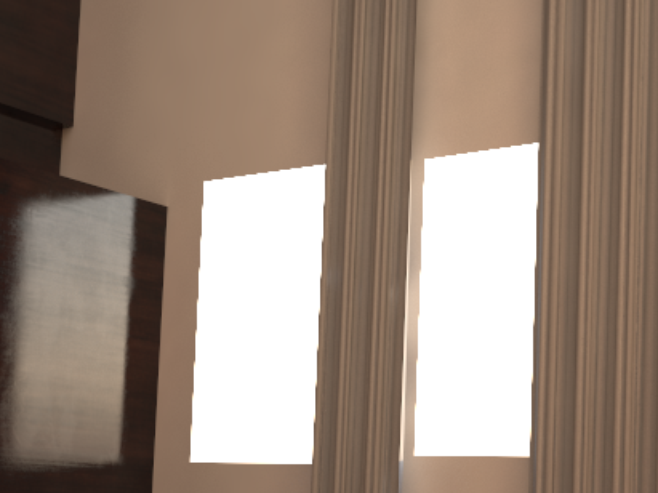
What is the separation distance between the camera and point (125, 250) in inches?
222

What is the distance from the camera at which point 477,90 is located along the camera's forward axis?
16.6 ft

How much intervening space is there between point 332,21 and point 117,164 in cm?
125

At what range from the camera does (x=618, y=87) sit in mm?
4657

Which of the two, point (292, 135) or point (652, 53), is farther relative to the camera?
point (292, 135)

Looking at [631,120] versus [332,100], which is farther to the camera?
[332,100]

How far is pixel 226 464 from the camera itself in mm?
5440

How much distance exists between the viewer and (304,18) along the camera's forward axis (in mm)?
5599

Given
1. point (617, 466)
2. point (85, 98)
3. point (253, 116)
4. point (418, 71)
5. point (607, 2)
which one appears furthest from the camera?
point (85, 98)

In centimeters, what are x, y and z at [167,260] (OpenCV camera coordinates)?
(-66, 6, 581)

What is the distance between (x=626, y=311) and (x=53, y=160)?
2864 millimetres

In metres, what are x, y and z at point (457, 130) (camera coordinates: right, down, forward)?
(0.45, -0.41, 5.08)

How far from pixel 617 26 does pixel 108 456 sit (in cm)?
248

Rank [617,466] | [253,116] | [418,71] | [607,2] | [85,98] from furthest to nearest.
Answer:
[85,98] → [253,116] → [418,71] → [607,2] → [617,466]

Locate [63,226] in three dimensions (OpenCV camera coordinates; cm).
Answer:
(-100, -7, 539)

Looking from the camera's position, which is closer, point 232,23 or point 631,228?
point 631,228

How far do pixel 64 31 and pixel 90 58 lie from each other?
162 millimetres

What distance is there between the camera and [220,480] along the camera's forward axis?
17.9 feet

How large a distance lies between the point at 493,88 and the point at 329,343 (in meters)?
1.08

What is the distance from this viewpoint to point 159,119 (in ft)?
19.6

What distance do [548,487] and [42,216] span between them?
214cm

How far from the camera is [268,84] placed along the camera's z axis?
5651 millimetres

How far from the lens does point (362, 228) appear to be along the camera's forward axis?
519 cm
